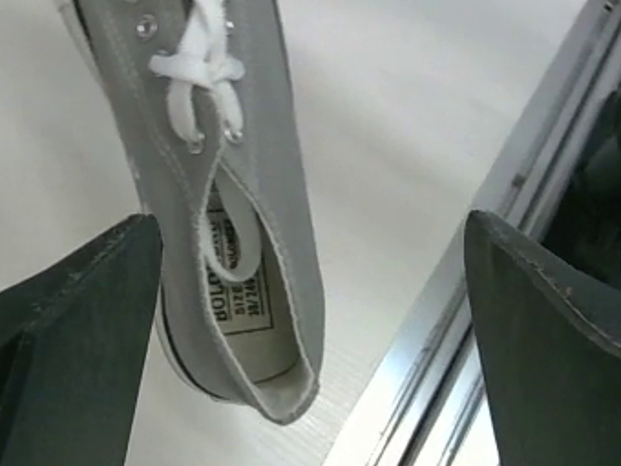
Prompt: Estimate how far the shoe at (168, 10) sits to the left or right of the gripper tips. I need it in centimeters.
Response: left 5.0 centimeters

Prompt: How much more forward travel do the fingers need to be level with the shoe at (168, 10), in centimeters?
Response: 11.3 centimeters

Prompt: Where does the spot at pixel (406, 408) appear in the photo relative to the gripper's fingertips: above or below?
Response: below

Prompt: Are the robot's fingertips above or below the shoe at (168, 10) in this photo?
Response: below

